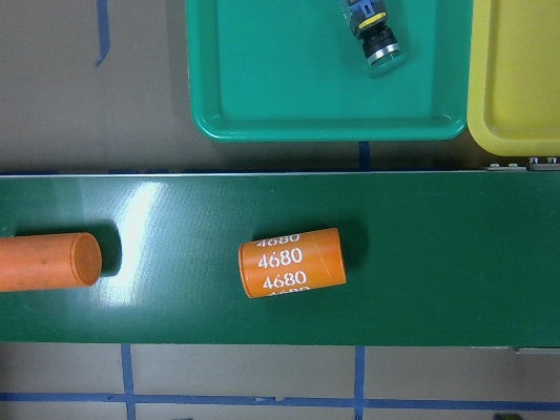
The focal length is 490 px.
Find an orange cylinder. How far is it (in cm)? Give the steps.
Pixel: (304, 261)
Opposite edges: (241, 272), (341, 255)
Size in pixels = √((341 - 241)² + (272 - 255)²) = 101 px
Actual size ≈ 8.0 cm
Depth = focal length × actual size / size in pixels = 490 × 8.0 / 101 = 38.8 cm
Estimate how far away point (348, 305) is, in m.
0.423
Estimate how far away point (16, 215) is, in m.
0.425
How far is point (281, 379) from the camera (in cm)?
51.3
